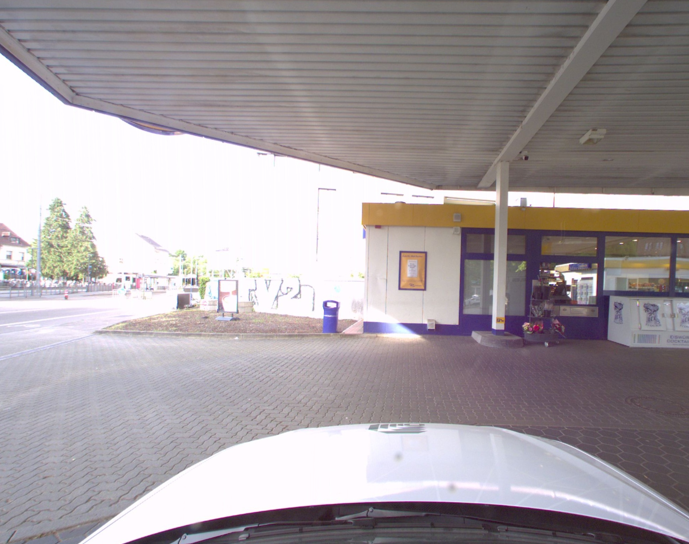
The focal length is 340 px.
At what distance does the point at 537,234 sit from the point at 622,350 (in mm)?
3465

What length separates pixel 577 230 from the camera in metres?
8.39

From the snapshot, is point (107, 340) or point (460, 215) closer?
point (460, 215)

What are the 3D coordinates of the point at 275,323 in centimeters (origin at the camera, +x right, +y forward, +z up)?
(-229, 1231, -179)

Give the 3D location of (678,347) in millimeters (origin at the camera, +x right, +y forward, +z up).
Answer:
(7992, 7059, -1757)

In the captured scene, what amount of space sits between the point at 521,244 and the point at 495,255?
51.1 inches

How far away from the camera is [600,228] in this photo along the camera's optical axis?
829 cm

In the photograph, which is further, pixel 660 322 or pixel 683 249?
pixel 683 249

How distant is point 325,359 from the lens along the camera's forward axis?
273 inches

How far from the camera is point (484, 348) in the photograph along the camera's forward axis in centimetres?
725

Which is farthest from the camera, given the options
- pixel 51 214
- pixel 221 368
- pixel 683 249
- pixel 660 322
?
pixel 51 214

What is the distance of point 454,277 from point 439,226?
140 cm

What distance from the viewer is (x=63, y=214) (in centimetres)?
7417

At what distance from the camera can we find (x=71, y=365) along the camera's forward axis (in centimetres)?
759

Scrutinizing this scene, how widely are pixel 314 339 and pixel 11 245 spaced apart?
309 ft

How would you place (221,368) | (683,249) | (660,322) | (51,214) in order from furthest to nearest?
(51,214)
(683,249)
(660,322)
(221,368)

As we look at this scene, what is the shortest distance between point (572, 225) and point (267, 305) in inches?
575

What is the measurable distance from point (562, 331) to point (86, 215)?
85257 millimetres

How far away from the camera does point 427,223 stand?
9.09m

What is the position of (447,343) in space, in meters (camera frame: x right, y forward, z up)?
(2.52, 7.96, -1.70)

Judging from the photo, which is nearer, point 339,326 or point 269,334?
point 269,334

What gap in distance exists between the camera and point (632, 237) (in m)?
8.74

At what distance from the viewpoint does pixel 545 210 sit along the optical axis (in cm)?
856
